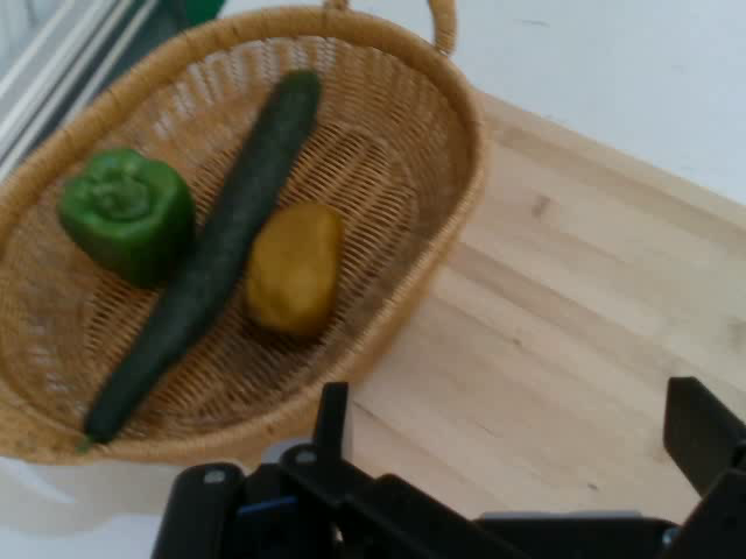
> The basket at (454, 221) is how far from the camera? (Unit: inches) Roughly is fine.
It's 16 inches away.
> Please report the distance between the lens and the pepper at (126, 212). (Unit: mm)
It's 426 millimeters away.
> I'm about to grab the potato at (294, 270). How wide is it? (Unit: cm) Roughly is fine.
roughly 6 centimeters
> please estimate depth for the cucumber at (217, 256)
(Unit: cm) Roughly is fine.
Approximately 42 centimeters.
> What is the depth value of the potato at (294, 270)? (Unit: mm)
The potato at (294, 270) sits about 418 millimeters away.
